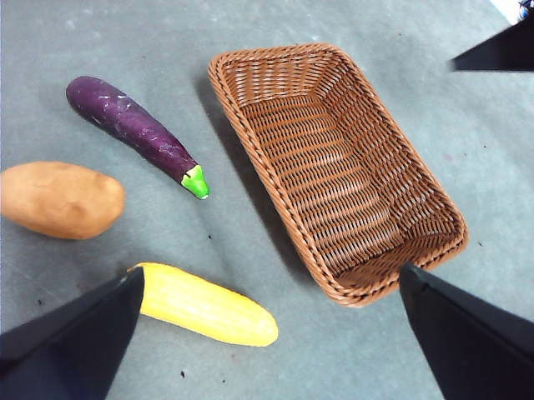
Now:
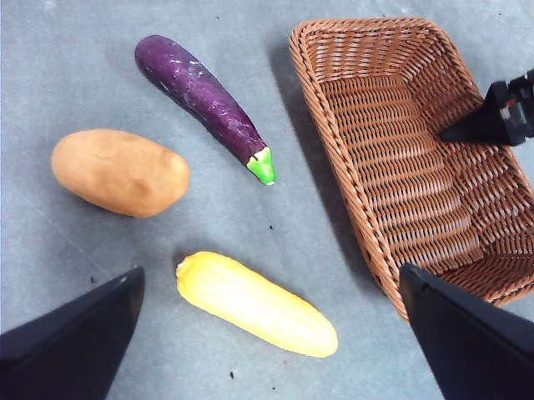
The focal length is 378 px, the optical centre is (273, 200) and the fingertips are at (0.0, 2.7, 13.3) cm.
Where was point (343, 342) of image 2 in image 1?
[285, 331]
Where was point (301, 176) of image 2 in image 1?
[234, 188]
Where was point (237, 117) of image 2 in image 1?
[166, 141]
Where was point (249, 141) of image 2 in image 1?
[180, 161]
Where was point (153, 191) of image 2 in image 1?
[89, 211]
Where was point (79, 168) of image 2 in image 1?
[17, 198]
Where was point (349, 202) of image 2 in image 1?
[274, 204]
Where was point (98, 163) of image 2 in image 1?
[34, 191]
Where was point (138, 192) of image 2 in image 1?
[76, 213]
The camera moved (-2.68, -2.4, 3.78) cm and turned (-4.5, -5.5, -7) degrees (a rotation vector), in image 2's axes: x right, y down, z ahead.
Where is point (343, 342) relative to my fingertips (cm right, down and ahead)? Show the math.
Same point in image 1: (285, 331)
Lens distortion: small
Without the rotation = (285, 331) rotated by (4.5, 5.5, 7) degrees = (307, 302)
Parallax in y = 302 - 342 = -40 px
Pixels from centre = 302 - 200 = 102 px
Depth = (focal length * move down - pixels from centre * move ahead) / parallax = (378 * (-2.4) - 102 * 3.78) / (-40) = (-907.2 - 385.56) / (-40) = -1292.76 / (-40) = 32.3 cm
Right of the camera = (x - centre x) * depth / focal length = (343 - 273) * 32.3 / 378 = 6.0 cm
Down from the camera = (y - centre y) * depth / focal length = (342 - 200) * 32.3 / 378 = 12.1 cm
From the fingertips = (right, down, depth) - fingertips = (6.0, 12.1, 32.3) - (0.0, 2.7, 13.3) = (6.0, 9.4, 19.0) cm
Would the fingertips close on that exact spot? no
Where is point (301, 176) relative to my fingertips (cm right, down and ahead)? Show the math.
Same point in image 1: (234, 188)
Lens distortion: small
Without the rotation = (234, 188) rotated by (4.5, 5.5, 7) degrees = (274, 156)
Parallax in x = 274 - 301 = -27 px
Pixels from centre = 274 - 273 = 1 px
Depth = (focal length * move right - pixels from centre * move ahead) / parallax = (378 * (-2.68) - 1 * 3.78) / (-27) = (-1013.04 - 3.78) / (-27) = -1016.82 / (-27) = 37.7 cm
Right of the camera = (x - centre x) * depth / focal length = (301 - 273) * 37.7 / 378 = 2.8 cm
Down from the camera = (y - centre y) * depth / focal length = (176 - 200) * 37.7 / 378 = -2.4 cm
From the fingertips = (right, down, depth) - fingertips = (2.8, -2.4, 37.7) - (0.0, 2.7, 13.3) = (2.8, -5.1, 24.4) cm
Would the fingertips close on that exact spot? no
